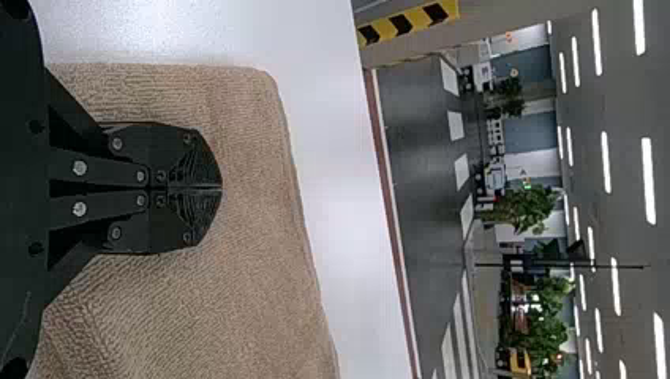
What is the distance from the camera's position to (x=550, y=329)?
935.1cm

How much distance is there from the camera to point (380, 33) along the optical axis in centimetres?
196.4

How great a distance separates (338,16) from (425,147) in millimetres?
4182

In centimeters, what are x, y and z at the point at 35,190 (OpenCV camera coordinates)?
(-8.3, 0.1, 9.4)

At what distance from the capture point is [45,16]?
0.143 m

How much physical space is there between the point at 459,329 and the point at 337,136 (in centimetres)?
542.4

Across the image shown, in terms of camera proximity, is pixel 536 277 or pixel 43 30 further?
pixel 536 277

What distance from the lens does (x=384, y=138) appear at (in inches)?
119.70

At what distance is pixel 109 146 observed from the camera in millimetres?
128

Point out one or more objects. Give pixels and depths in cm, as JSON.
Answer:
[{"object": "towel", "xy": [237, 292], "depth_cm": 21.2}]

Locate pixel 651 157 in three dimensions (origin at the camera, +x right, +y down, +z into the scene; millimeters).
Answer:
(4421, -433, 4733)

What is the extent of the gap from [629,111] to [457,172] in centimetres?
276.4

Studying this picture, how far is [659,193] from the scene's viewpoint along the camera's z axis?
15.169 feet

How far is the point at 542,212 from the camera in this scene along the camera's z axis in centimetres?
809.2

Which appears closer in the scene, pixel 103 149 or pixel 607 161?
pixel 103 149

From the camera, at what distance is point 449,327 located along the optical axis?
177.48 inches

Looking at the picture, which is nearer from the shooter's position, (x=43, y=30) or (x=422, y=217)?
(x=43, y=30)

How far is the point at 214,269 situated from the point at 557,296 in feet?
41.972
